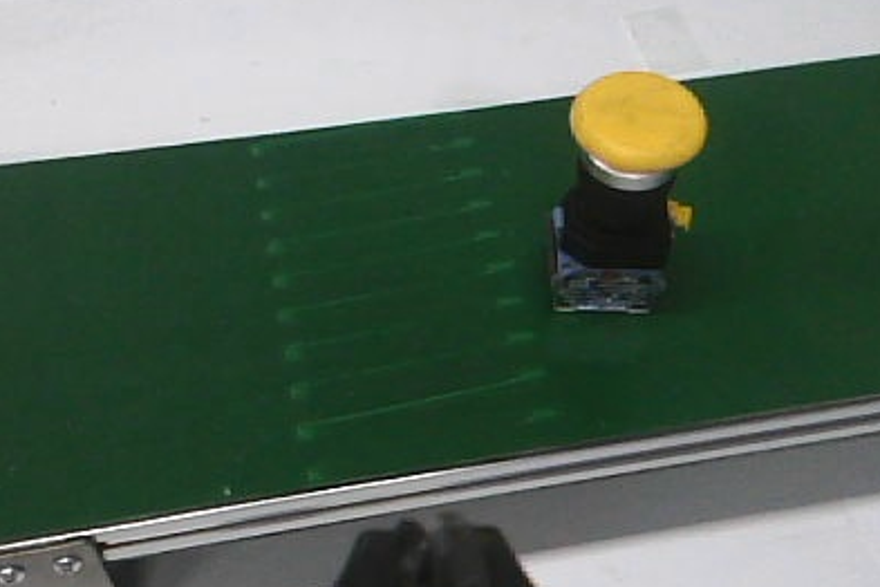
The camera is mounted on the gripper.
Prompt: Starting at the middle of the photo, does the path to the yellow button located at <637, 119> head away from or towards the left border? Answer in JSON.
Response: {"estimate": "away from"}

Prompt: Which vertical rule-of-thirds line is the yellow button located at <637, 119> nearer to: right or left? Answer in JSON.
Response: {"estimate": "right"}

